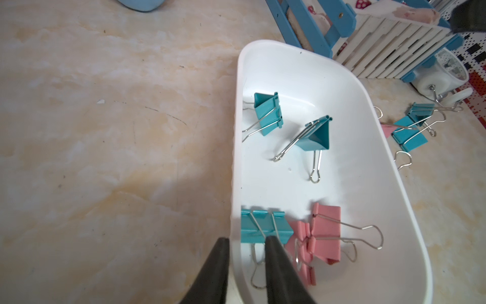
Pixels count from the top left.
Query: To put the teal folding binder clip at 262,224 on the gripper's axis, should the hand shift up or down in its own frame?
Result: down
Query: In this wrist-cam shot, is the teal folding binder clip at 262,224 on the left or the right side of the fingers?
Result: right
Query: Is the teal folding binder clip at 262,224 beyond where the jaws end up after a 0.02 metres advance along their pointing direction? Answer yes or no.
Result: yes
